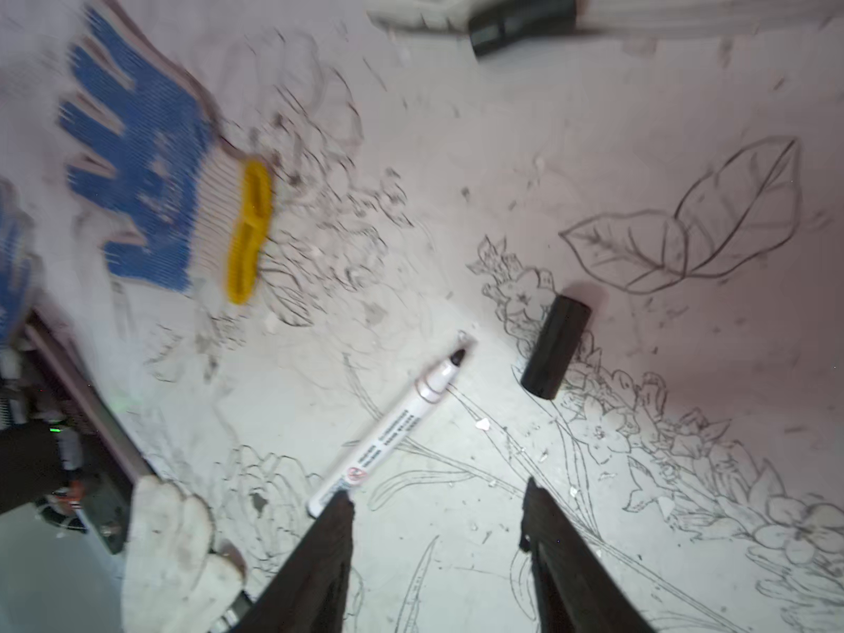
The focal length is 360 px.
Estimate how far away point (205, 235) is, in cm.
20.5
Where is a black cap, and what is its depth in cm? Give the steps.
Location: (556, 346)
Edge pixels: (535, 396), (575, 299)
Size in the image = √((575 - 535)² + (396 - 299)²) = 105 px
True size ≈ 3.5 cm
Depth = focal length × true size / size in the image = 360 × 3.5 / 105 = 12.0 cm
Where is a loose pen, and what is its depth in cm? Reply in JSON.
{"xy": [387, 436], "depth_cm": 15.8}
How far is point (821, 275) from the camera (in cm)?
10.1
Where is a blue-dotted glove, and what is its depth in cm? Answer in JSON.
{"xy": [142, 164], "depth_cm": 22.5}
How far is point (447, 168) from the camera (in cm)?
14.5
